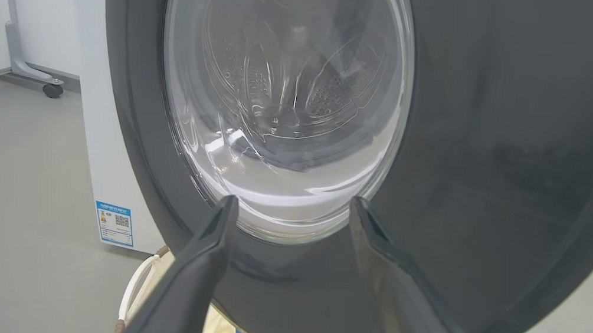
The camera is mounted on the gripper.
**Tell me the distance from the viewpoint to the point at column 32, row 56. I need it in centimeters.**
The estimated depth of the point at column 32, row 56 from the camera is 107.6 centimeters.

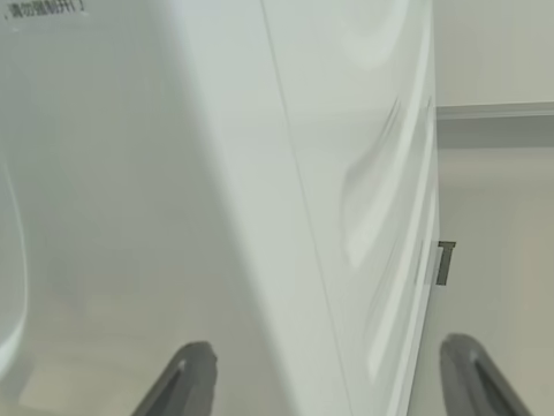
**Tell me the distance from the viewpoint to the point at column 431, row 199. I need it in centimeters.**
The estimated depth of the point at column 431, row 199 from the camera is 62.2 centimeters.

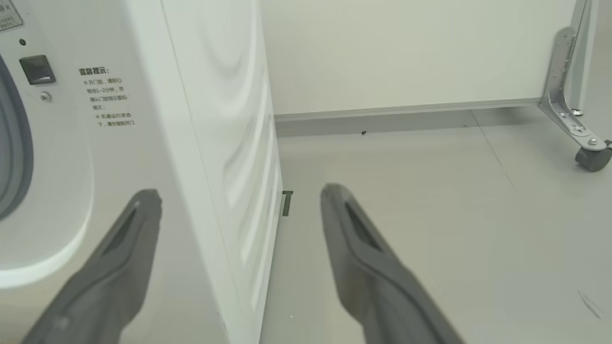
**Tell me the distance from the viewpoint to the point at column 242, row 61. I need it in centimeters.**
The estimated depth of the point at column 242, row 61 from the camera is 53.1 centimeters.

